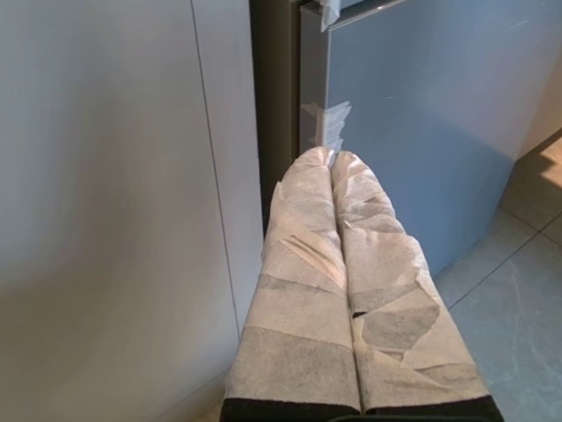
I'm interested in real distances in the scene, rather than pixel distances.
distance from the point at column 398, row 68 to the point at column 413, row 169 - 23.1 cm
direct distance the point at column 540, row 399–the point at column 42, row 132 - 104.9 cm
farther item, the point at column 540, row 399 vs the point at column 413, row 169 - The point at column 540, row 399
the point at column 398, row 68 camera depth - 63.4 cm
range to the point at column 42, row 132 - 46.7 cm
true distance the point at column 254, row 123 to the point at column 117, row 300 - 28.7 cm
